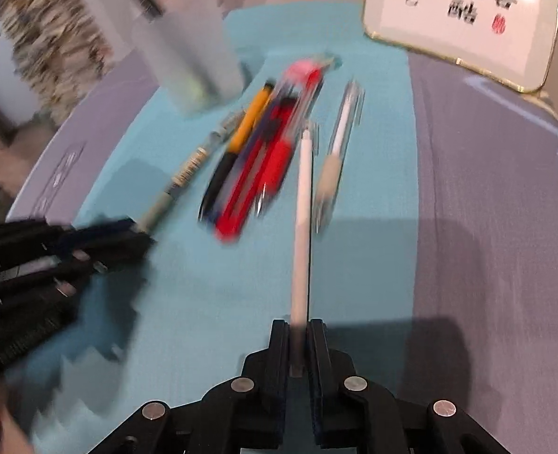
Query: Work out how far the white pen at (302,214) is from the camera's viewpoint. I need it in cm.
Result: 15.2 centimetres
Query: Which would the camera see as farther away: the red cutter at (247,200) or the spot at (462,333)?
Result: The red cutter at (247,200)
Query: How long would a straight line from the red cutter at (247,200) to the spot at (105,370) be, in cm?
Result: 13.0 centimetres
Query: Depth to the spot at (439,127), please. I need it in cm.
Result: 17.0 centimetres
Query: What's the camera's distance to the spot at (376,185), in cm?
Result: 15.6 centimetres
Query: Need depth of the spot at (223,194) from the camera. I need it in cm.
Result: 16.7 centimetres
Query: Let me know the depth of the spot at (143,392). I need it in cm.
Result: 12.2 centimetres
Query: Determine whether the spot at (468,298) is located at a distance greater than 30 centimetres from the camera. Write 1 for yes and 0 for no.
Result: 0
